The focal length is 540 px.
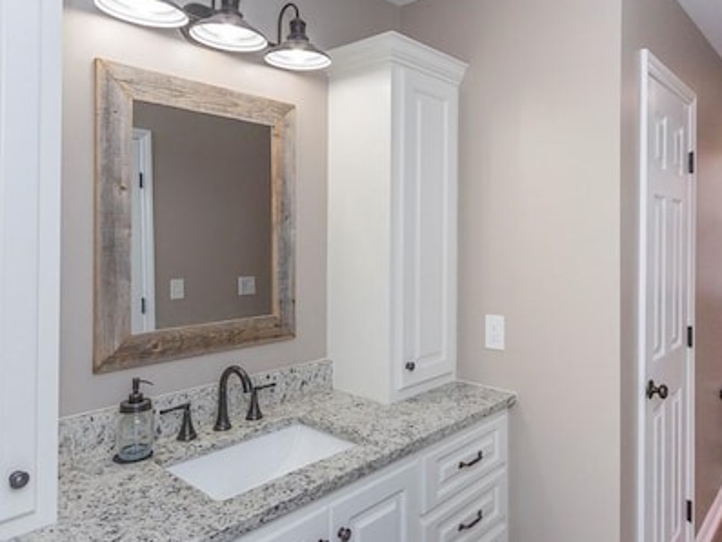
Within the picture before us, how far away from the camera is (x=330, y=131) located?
2022mm

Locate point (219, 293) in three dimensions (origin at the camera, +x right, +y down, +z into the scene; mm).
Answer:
(-442, 67, 1789)

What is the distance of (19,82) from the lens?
1.11m

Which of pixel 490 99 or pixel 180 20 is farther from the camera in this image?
pixel 490 99

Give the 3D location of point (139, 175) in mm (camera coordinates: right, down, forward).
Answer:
(-616, -274, 1584)

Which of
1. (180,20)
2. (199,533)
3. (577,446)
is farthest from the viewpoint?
(577,446)

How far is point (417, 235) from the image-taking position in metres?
1.95

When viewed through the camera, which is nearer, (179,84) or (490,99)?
(179,84)

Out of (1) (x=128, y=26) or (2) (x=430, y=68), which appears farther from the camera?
(2) (x=430, y=68)

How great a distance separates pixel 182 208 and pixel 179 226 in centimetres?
6

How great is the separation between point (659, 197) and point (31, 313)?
6.50 ft

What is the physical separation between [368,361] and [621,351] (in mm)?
858

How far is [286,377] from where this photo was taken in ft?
6.42

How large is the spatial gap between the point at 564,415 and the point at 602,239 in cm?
62

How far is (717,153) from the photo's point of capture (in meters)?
2.72

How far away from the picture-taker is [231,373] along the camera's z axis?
178 cm

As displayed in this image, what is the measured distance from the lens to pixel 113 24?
59.5 inches

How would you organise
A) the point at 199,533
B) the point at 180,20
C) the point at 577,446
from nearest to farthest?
the point at 199,533 < the point at 180,20 < the point at 577,446

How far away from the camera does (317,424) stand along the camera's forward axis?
1.76 metres

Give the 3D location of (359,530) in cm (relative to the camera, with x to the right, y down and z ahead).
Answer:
(0, 67, 146)

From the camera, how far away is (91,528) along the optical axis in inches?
46.5

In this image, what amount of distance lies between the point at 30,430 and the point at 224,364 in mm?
685

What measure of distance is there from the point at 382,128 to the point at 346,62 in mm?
303
